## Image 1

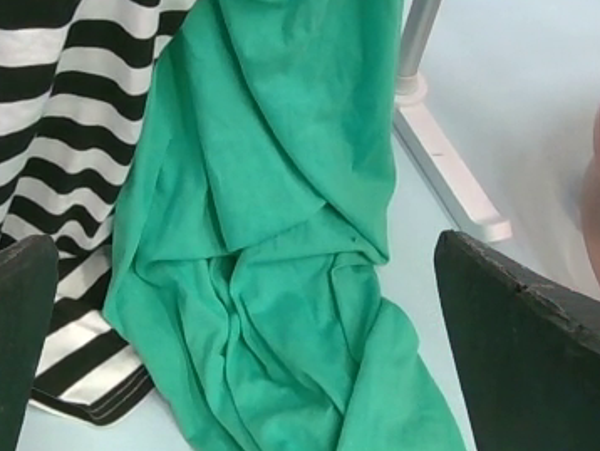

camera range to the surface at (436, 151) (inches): 24
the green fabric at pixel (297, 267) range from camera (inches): 19
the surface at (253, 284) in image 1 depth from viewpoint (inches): 19
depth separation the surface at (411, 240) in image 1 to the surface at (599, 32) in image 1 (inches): 8
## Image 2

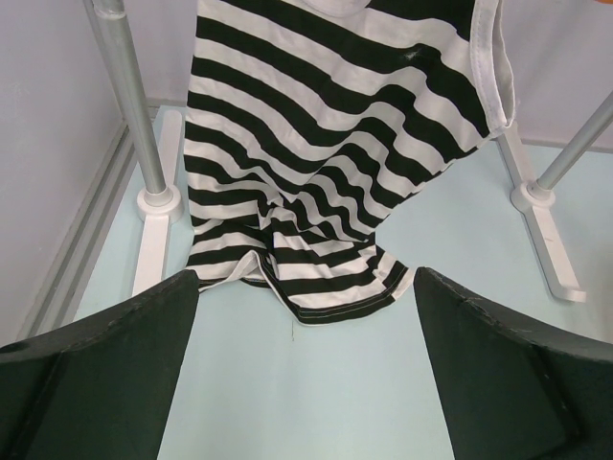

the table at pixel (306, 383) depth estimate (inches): 16
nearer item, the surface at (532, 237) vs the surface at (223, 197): surface at (223, 197)
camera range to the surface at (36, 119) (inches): 17
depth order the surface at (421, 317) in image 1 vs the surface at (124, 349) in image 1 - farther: surface at (421, 317) in image 1
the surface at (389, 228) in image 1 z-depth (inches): 22
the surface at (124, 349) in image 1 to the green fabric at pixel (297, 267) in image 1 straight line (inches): 5
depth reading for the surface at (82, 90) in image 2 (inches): 21
